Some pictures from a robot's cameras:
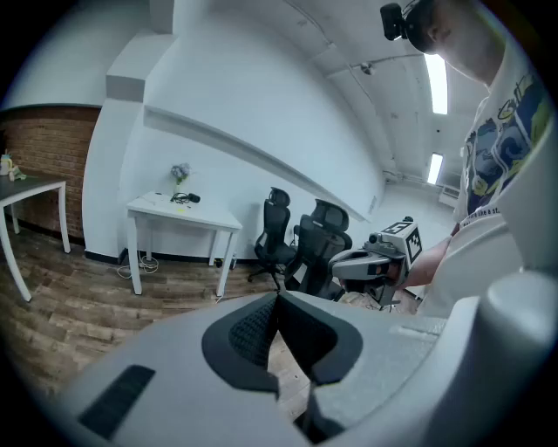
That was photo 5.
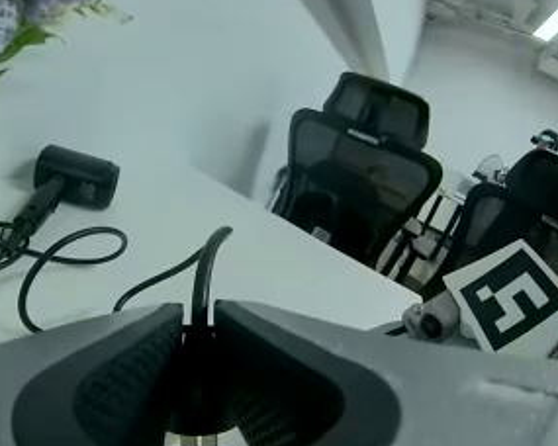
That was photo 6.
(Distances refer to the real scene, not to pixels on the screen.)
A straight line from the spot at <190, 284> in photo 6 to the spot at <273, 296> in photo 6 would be 11 cm long.
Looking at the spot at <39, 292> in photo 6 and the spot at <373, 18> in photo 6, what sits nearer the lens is the spot at <39, 292> in photo 6.
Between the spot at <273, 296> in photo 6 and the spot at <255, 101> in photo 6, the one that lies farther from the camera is the spot at <255, 101> in photo 6.
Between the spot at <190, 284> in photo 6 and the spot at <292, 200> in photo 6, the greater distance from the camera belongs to the spot at <292, 200> in photo 6.
